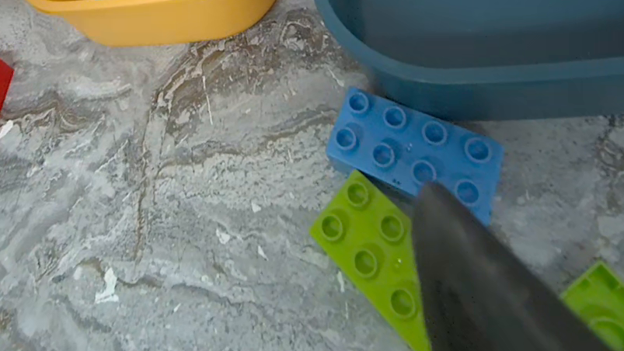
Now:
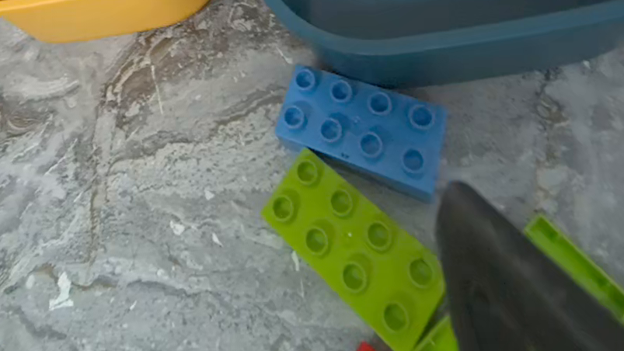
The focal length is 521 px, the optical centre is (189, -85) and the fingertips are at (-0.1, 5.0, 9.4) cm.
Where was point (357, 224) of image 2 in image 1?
[407, 251]
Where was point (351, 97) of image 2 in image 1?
[404, 124]
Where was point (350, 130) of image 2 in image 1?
[402, 156]
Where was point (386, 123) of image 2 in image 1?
[441, 153]
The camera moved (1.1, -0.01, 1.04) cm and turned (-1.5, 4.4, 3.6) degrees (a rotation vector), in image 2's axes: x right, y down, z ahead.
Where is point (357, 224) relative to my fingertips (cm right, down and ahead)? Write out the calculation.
Same point in image 1: (407, 251)
Lens distortion: small
Without the rotation = (407, 251) rotated by (1.5, -4.4, -3.6) degrees = (377, 210)
Disparity in x = 377 - 357 = 20 px
Pixels from centre = 377 - 189 = 188 px
Depth = (focal length × move right - pixels from centre × move ahead) / disparity = (521 × 1.1 - 188 × 1.04) / 20 = (573.1 - 195.52) / 20 = 377.58 / 20 = 18.9 cm
Right of the camera ≈ 6.1 cm
Down from the camera ≈ 10.6 cm
From the fingertips = (right, down, depth) - fingertips = (6.1, 10.6, 18.9) - (-0.1, 5.0, 9.4) = (6.2, 5.6, 9.5) cm
Between the fingers? no
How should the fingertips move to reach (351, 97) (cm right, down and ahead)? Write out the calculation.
Same point in image 1: (404, 124)
Lens distortion: small
Without the rotation = (404, 124) rotated by (1.5, -4.4, -3.6) degrees = (368, 91)
Disparity in x = 368 - 351 = 17 px
Pixels from centre = 368 - 189 = 179 px
Depth = (focal length × move right - pixels from centre × move ahead) / disparity = (521 × 1.1 - 179 × 1.04) / 17 = (573.1 - 186.16) / 17 = 386.94 / 17 = 22.8 cm
Right of the camera ≈ 7.1 cm
Down from the camera ≈ 7.5 cm
From the fingertips = (right, down, depth) - fingertips = (7.1, 7.5, 22.8) - (-0.1, 5.0, 9.4) = (7.2, 2.5, 13.4) cm
Between the fingers? no
